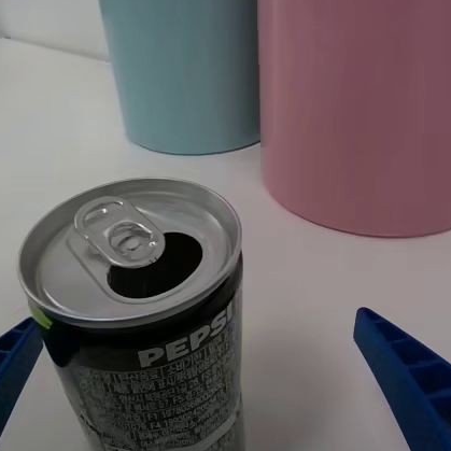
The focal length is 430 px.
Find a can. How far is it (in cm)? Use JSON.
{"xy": [141, 311], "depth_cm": 8.4}
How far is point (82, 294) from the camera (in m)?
0.09
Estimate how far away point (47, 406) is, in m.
0.18
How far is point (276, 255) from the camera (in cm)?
24.4
